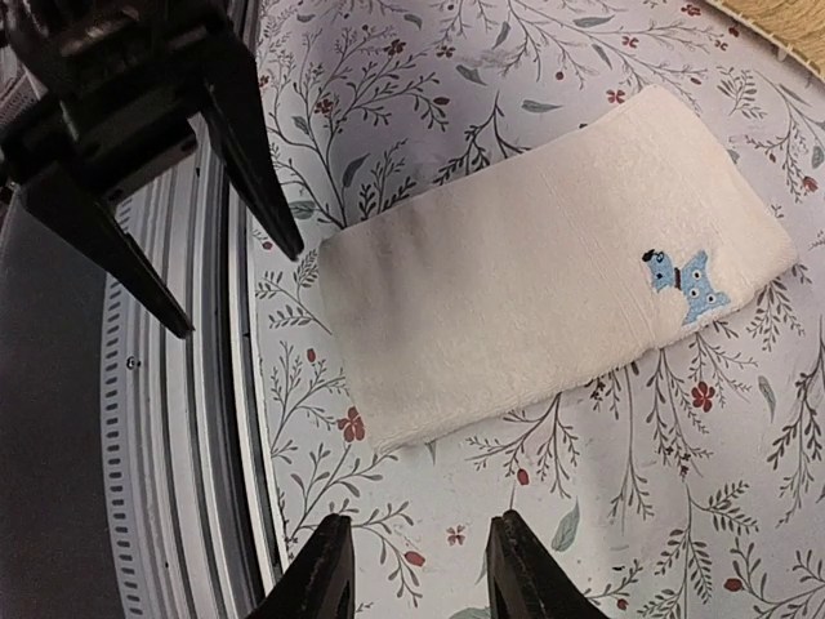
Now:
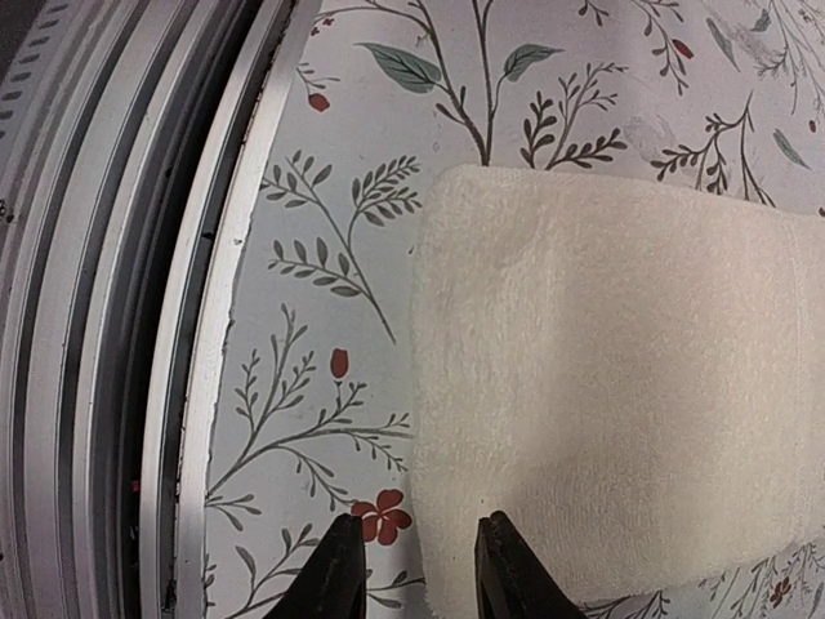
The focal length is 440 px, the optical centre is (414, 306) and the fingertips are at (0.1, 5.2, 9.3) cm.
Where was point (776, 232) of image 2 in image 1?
[521, 169]
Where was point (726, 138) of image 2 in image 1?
[482, 135]
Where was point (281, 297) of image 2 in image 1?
[278, 338]
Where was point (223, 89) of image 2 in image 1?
[228, 258]
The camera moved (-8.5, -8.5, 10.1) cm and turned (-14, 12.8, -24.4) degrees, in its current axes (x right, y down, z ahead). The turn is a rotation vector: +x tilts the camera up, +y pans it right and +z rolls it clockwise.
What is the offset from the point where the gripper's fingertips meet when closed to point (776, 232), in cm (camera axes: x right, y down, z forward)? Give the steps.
Same point in image 1: (521, 169)
Lens distortion: too large to triangulate
Estimated depth: about 12.7 cm
Right of the camera: about 13.8 cm
Down from the camera: about -2.8 cm
Offset = (right, down, depth) - fingertips = (13.8, -2.8, 12.7) - (0.1, 5.2, 9.3) = (13.7, -8.0, 3.4) cm
Between the fingers? no
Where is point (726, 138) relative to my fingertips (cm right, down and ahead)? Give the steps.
Same point in image 1: (482, 135)
Lens distortion: too large to triangulate
Estimated depth: about 14.0 cm
Right of the camera: about 12.8 cm
Down from the camera: about -6.9 cm
Offset = (right, down, depth) - fingertips = (12.8, -6.9, 14.0) - (0.1, 5.2, 9.3) = (12.7, -12.1, 4.7) cm
Between the fingers? no
